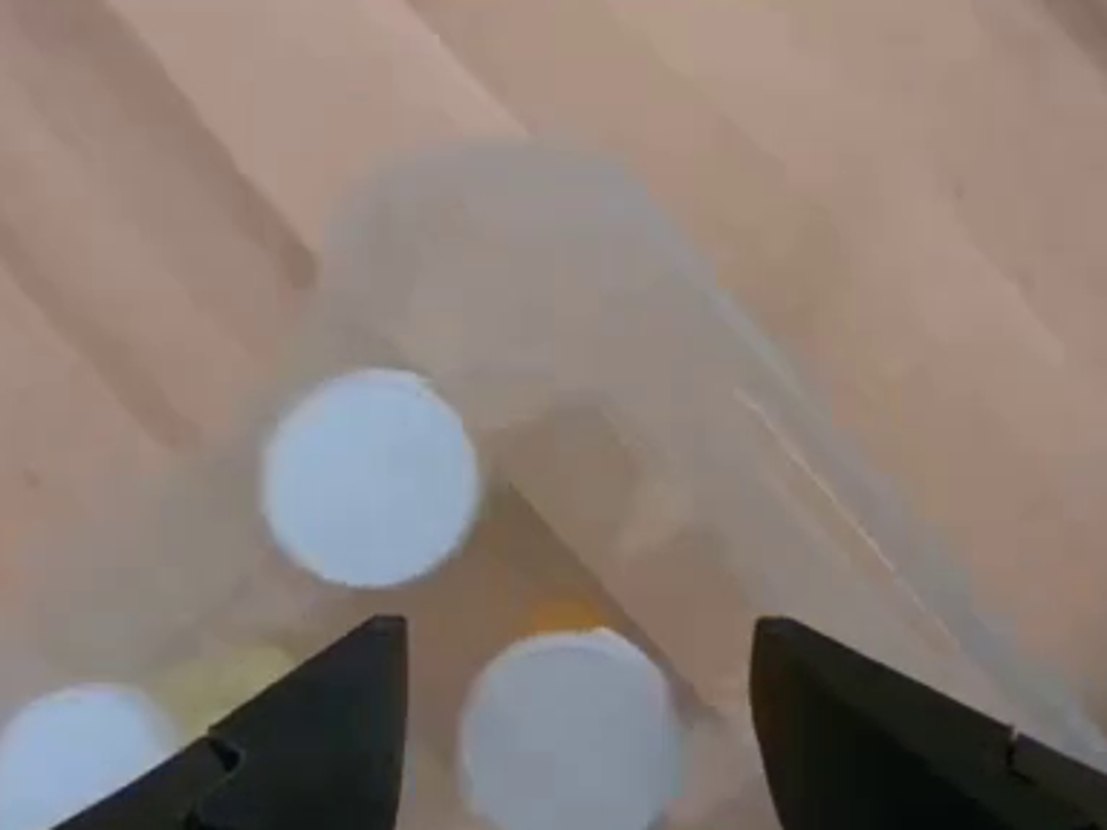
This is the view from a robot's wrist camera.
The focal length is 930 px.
From where the picture was taken, the white cap at (371, 484) is about 111 mm away.
For the white cap at (371, 484), the width is 26 mm.
